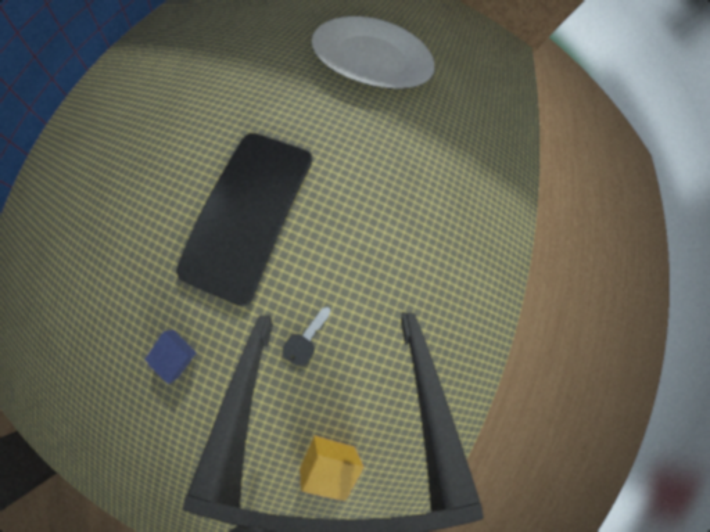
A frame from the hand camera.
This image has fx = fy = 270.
- the block at <169, 356> depth (from camera): 6.7 inches
- the cube at <330, 468> z-depth: 6.5 inches
- estimated 3D distance, the block at <169, 356> to the phone at <243, 218>: 5.0 inches
- true distance the key at <304, 341> to the spot at <282, 49>: 13.0 inches
- camera-to-plate at <373, 51> distance: 10.7 inches
- farther from lens, the spot at <583, 229> or the phone at <243, 218>: The spot at <583, 229>
